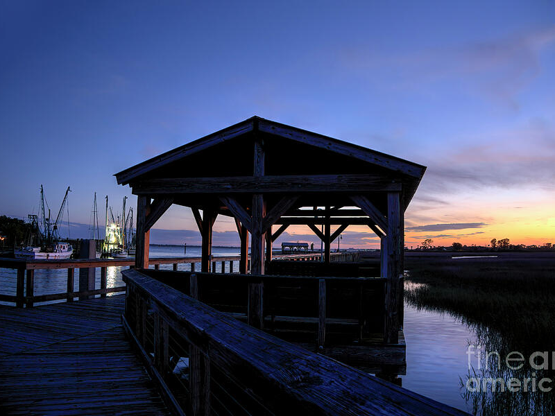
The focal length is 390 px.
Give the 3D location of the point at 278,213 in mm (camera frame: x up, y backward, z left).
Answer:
(-122, -8219, -21)

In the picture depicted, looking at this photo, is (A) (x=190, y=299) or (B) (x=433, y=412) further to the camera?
(A) (x=190, y=299)

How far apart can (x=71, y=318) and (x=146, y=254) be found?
2.07 meters

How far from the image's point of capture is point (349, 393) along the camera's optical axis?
3.57 ft

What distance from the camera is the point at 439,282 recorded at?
2986 cm

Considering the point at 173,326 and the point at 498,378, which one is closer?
the point at 173,326

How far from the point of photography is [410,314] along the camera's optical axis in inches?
717

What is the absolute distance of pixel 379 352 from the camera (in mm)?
6764

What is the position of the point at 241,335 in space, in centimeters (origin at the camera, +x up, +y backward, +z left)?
(-60, -184, 17)

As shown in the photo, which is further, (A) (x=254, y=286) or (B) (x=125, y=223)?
(B) (x=125, y=223)

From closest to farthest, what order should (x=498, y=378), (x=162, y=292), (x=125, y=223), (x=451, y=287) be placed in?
(x=162, y=292), (x=498, y=378), (x=451, y=287), (x=125, y=223)

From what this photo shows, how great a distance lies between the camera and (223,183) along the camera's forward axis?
8.68 meters

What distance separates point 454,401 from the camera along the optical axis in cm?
833

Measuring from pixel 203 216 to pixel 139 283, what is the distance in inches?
306

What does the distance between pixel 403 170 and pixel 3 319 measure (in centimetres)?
872

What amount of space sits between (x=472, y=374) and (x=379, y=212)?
5355 millimetres

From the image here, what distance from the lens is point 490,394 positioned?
8.17m

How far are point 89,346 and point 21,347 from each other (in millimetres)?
1012

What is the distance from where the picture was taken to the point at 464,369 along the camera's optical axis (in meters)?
10.2

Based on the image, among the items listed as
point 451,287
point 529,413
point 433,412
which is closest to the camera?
point 433,412

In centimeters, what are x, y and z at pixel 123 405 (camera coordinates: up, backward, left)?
(-196, -390, 152)

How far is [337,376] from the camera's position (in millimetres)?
1205

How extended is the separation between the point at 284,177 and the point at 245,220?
3.98 ft
